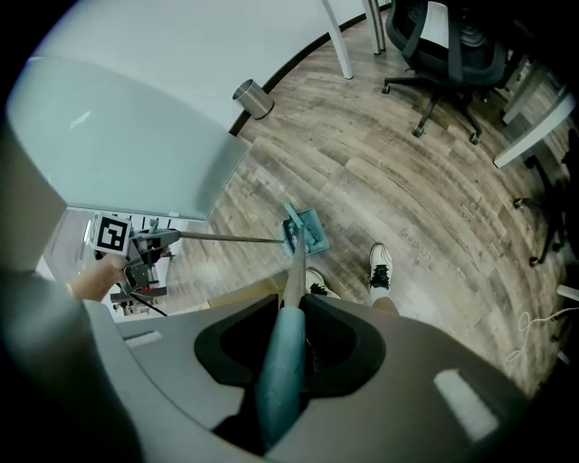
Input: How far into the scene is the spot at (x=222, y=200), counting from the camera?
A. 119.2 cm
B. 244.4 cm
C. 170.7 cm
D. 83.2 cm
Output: A
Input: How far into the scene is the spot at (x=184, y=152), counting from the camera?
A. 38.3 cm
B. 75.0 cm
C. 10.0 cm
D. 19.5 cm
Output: B
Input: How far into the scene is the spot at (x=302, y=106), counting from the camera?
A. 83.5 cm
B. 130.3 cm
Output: A
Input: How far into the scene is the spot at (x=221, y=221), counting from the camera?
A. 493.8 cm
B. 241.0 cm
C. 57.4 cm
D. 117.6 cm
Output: D
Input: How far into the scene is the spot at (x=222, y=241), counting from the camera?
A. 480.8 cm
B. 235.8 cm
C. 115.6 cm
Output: C
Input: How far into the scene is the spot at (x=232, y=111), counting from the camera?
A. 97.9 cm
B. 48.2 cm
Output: A
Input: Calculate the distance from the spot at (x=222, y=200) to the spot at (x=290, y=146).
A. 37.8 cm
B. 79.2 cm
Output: B
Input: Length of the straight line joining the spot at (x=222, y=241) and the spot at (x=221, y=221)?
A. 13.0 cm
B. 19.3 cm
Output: B
